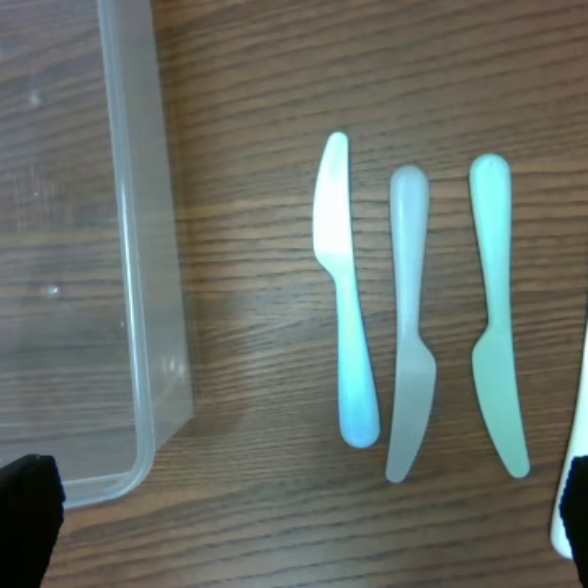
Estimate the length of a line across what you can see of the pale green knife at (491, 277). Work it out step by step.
True size ≈ 16.8 cm
Edge pixels: (484, 156), (503, 462)
Size in pixels = √((503 − 484)² + (462 − 156)²) = 307 px
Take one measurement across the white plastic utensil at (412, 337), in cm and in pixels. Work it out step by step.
True size ≈ 16.8 cm
Edge pixels: (410, 468), (415, 167)
Size in pixels = √((415 − 410)² + (468 − 167)²) = 301 px
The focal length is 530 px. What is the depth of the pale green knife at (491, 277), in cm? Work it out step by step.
Distance = focal length × true size ÷ size in pixels = 530 × 16.8 ÷ 307 = 29.0 cm
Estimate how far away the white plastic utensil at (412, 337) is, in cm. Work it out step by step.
Distance = focal length × true size ÷ size in pixels = 530 × 16.8 ÷ 301 = 29.6 cm
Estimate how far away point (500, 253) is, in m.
0.292
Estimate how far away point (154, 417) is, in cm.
21.7
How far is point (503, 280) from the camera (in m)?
0.291
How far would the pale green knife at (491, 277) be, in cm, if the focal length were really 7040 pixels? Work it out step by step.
Distance = focal length × true size ÷ size in pixels = 7040 × 16.8 ÷ 307 = 385.3 cm
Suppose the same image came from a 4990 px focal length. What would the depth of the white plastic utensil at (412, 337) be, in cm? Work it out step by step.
Distance = focal length × true size ÷ size in pixels = 4990 × 16.8 ÷ 301 = 278.5 cm
